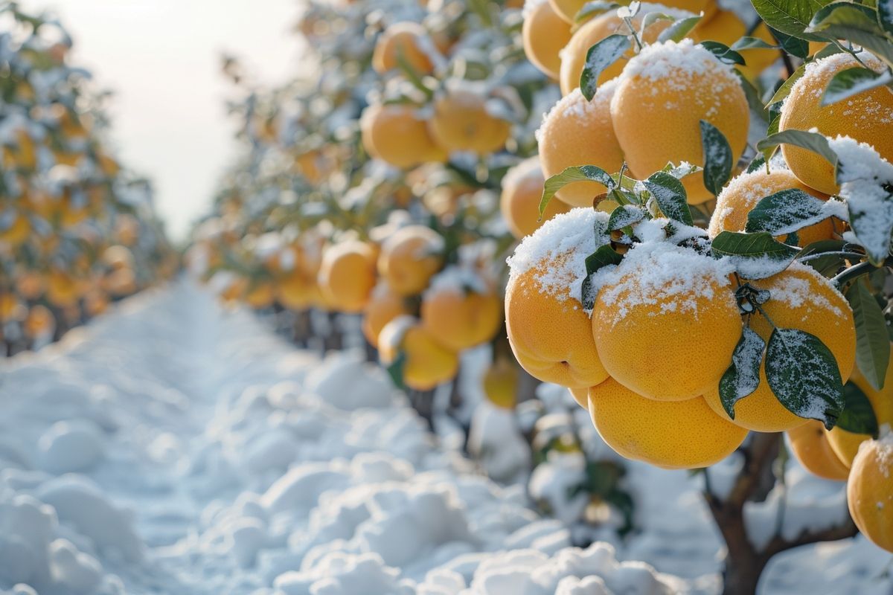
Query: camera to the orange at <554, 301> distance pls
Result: About 79.4 centimeters.
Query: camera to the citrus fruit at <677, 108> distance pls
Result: About 86.0 centimeters.
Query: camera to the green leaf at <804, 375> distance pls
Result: About 73.9 centimeters.
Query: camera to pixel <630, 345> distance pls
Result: About 75.6 centimeters.
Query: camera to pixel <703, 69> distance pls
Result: About 86.9 centimeters.
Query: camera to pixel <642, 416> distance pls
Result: About 81.8 centimeters.
